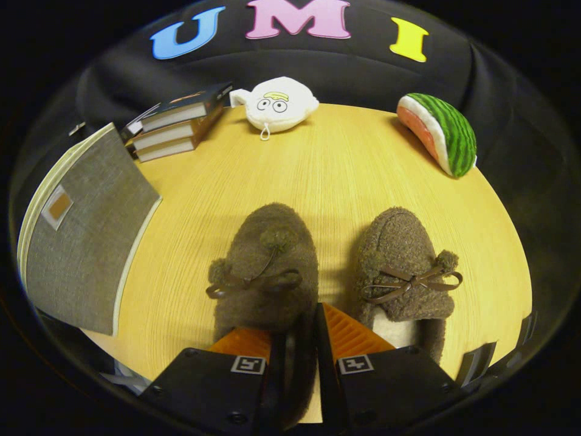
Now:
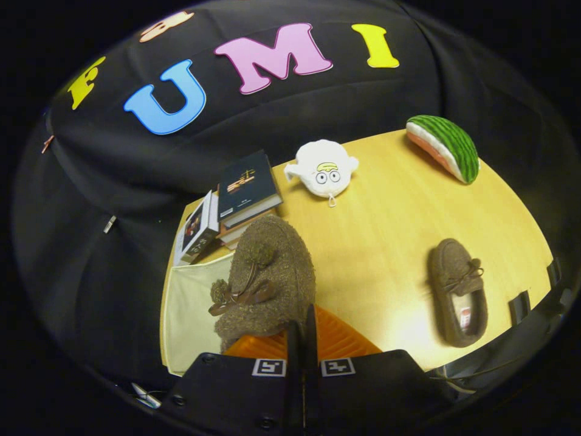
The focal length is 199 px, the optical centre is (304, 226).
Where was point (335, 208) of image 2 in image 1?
[266, 143]
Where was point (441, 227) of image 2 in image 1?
[397, 201]
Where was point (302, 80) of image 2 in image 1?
[311, 40]
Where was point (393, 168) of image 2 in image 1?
[363, 131]
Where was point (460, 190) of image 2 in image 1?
[440, 178]
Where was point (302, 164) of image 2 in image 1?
[254, 92]
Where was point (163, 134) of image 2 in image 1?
[162, 58]
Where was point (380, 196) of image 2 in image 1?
[327, 147]
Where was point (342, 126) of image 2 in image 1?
[332, 91]
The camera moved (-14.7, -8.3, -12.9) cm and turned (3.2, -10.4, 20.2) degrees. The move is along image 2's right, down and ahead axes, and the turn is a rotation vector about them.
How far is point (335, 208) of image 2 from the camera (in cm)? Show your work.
Match in image 1: (266, 143)
Lens distortion: too large to triangulate
Depth by eye ≈ 51.1 cm
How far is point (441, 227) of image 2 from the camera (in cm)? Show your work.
Match in image 1: (397, 201)
Lens distortion: too large to triangulate
Depth by eye ≈ 37.6 cm
